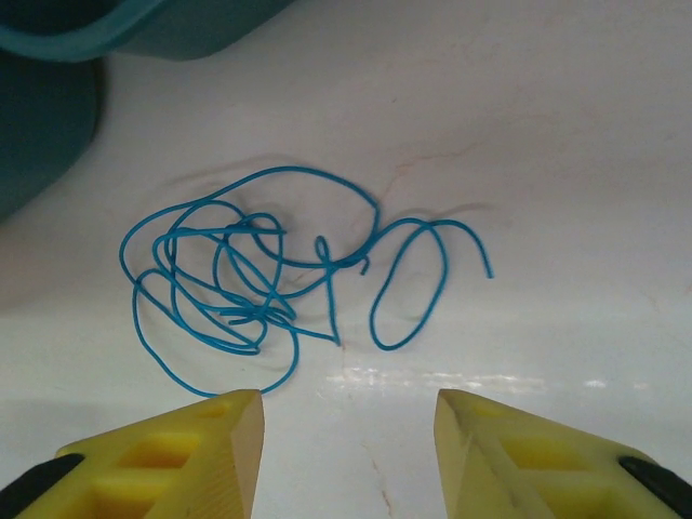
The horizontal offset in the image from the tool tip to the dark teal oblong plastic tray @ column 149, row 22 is 4.9 centimetres to the left.
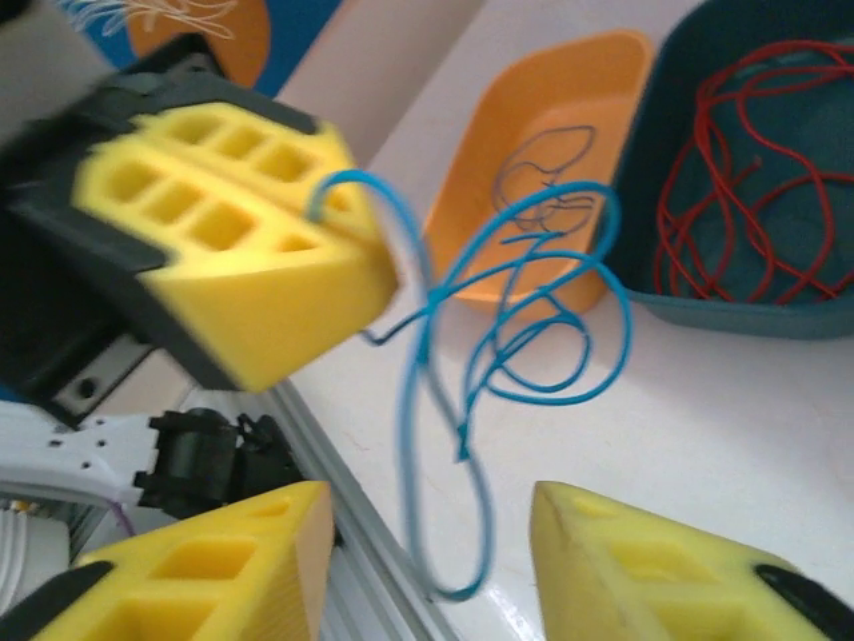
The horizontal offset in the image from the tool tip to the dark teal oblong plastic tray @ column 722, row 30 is 21.0 centimetres to the right.
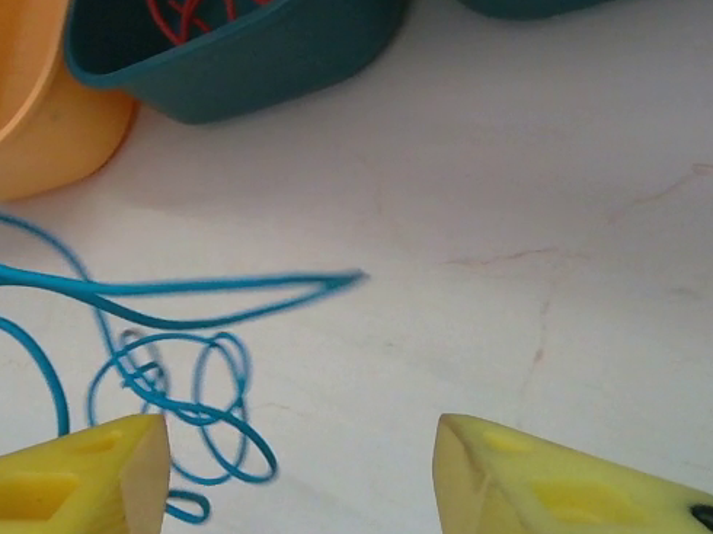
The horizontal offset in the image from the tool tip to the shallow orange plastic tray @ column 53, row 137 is 12.6 centimetres to the left.
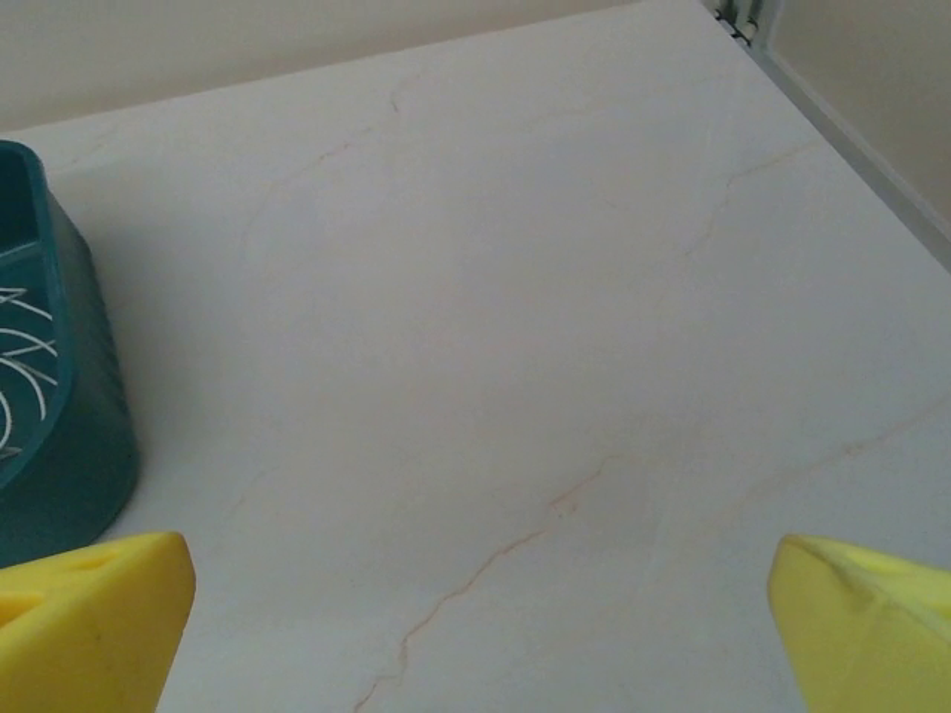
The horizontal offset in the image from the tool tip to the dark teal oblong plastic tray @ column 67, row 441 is 14.5 centimetres to the left.
